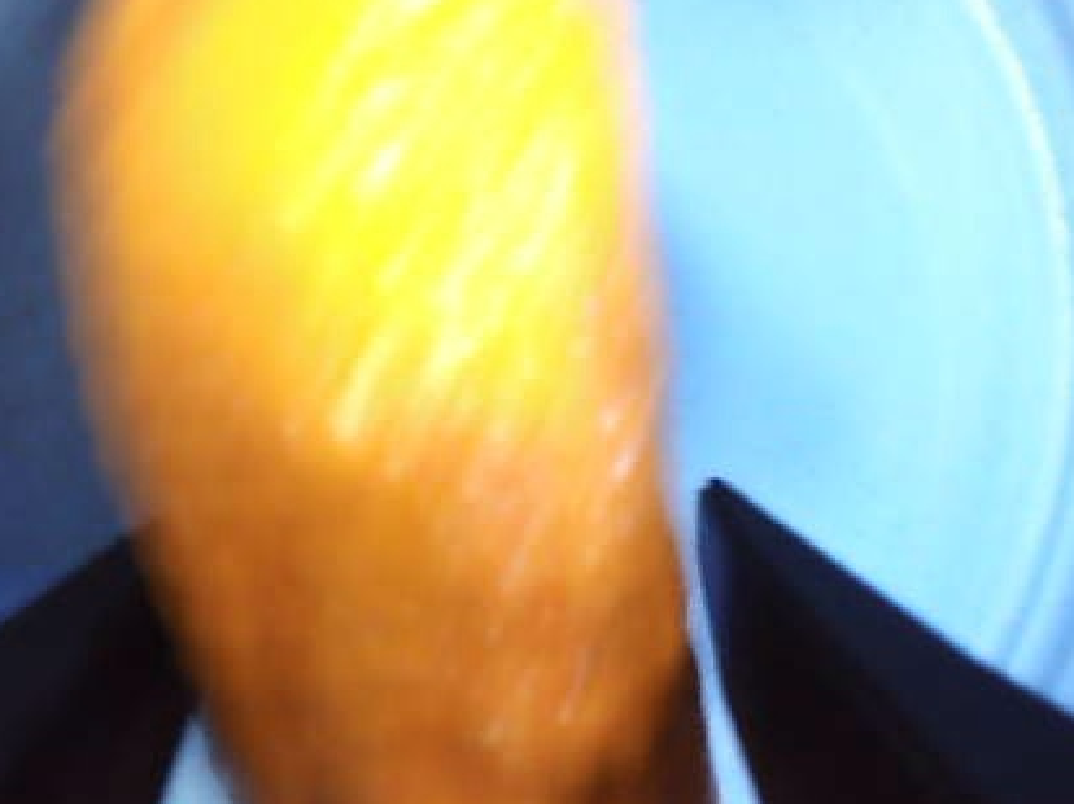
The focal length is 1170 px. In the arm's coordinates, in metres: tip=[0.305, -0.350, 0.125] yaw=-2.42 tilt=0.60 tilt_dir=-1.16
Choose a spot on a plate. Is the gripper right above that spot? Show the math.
Plate: pixel (963, 260)
Going straight down, the gripper lands at: (470, 517)
Error right in the image ~ 0.076 m
Error up in the image ~ 0.033 m
Image right, in the arm's axes = (cos(yaw), sin(yaw)) = (cos(-2.42), sin(-2.42)) = (-0.751, -0.661)
Image up, in the arm's axes = (-sin(yaw), cos(yaw)) = (0.661, -0.751)
Move = error right * image right + error up * image up = 0.076 * (-0.751, -0.661) + 0.033 * (0.661, -0.751) = (-0.035, -0.075) m
Goal = tip + move = (0.305, -0.350) + (-0.035, -0.075) = (0.270, -0.425) m
Distance to move = sqrt((-0.035)**2 + (-0.075)**2) = 0.083 m
Lined up (within 0.02 m)? 0.083 >= 0.02, so no
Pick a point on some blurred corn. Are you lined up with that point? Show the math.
Blurred corn: pixel (393, 361)
Going straight down, the gripper lands at: (470, 517)
Error right in the image ~ -0.012 m
Error up in the image ~ 0.013 m
Image right, in the arm's axes = (cos(yaw), sin(yaw)) = (cos(-2.42), sin(-2.42)) = (-0.751, -0.661)
Image up, in the arm's axes = (-sin(yaw), cos(yaw)) = (0.661, -0.751)
Move = error right * image right + error up * image up = -0.012 * (-0.751, -0.661) + 0.013 * (0.661, -0.751) = (0.018, -0.002) m
Goal = tip + move = (0.305, -0.350) + (0.018, -0.002) = (0.323, -0.352) m
Distance to move = sqrt(0.018**2 + (-0.002)**2) = 0.018 m
Lined up (within 0.02 m)? 0.018 < 0.02, so yes
